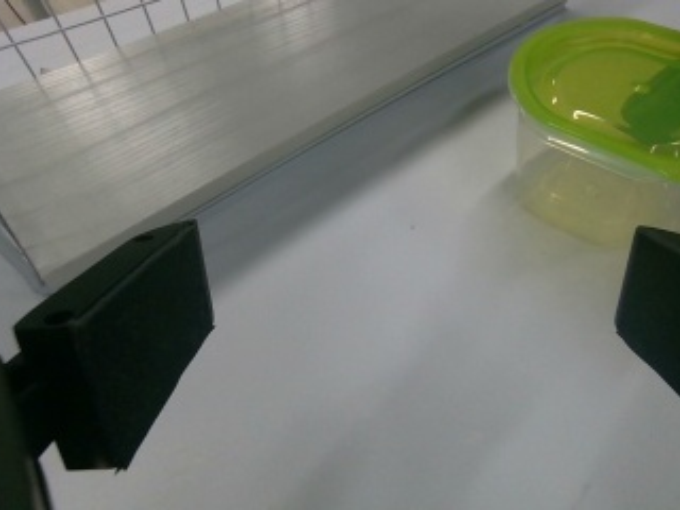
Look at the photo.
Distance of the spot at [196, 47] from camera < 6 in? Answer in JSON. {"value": false}
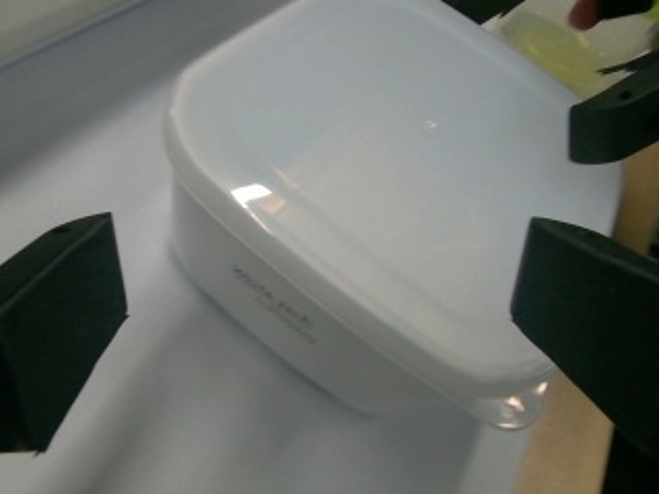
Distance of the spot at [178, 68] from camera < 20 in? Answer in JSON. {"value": true}
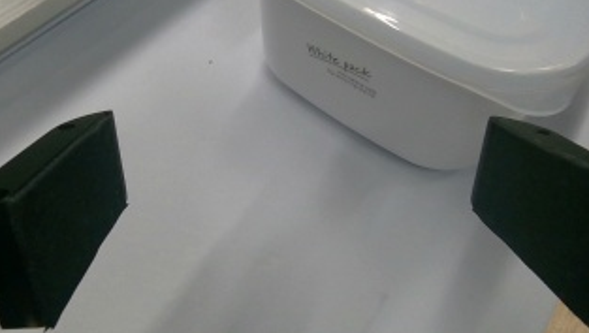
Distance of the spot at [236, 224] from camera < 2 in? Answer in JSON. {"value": false}
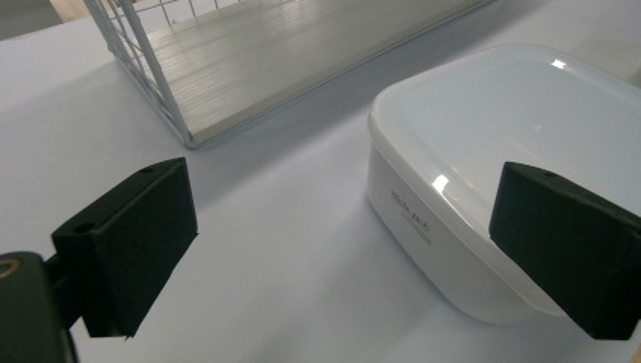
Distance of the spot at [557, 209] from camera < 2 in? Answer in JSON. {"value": false}
